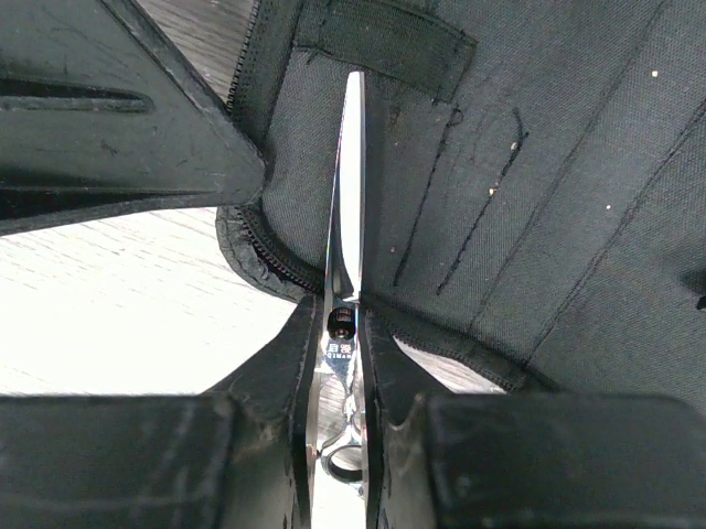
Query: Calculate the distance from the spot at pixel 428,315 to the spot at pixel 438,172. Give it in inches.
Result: about 1.8 inches
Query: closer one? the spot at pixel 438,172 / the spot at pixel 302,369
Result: the spot at pixel 302,369
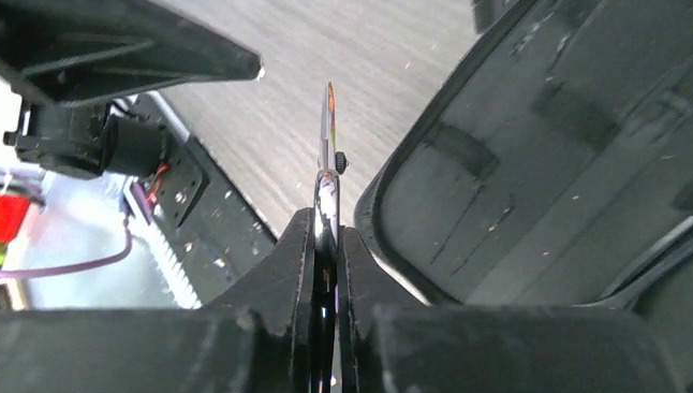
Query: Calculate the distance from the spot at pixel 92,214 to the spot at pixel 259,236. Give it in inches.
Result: about 13.6 inches
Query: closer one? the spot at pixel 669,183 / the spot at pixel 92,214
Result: the spot at pixel 669,183
